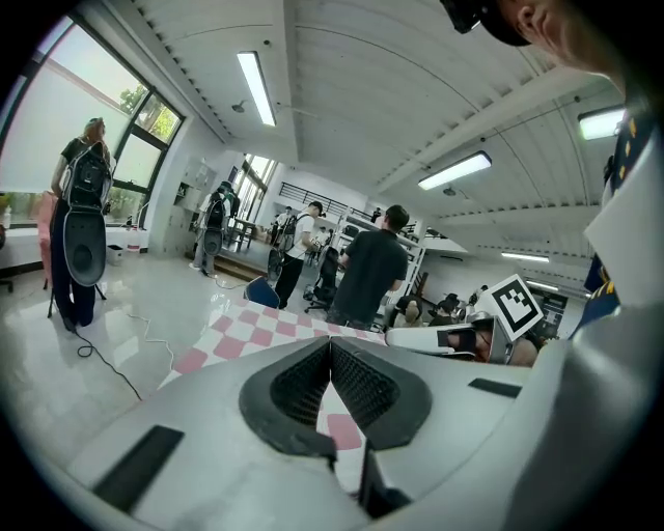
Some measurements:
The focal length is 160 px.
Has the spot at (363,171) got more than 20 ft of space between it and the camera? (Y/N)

N

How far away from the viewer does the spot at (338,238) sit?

About 9.9 ft from the camera.

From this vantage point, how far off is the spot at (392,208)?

The spot at (392,208) sits about 3.7 ft away.

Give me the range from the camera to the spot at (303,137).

Its depth is about 8.1 ft.

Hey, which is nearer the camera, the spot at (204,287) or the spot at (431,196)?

The nearer one is the spot at (204,287).

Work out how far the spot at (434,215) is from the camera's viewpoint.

12.1 ft from the camera.

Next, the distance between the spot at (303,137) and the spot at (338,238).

That's roughly 6.8 ft.

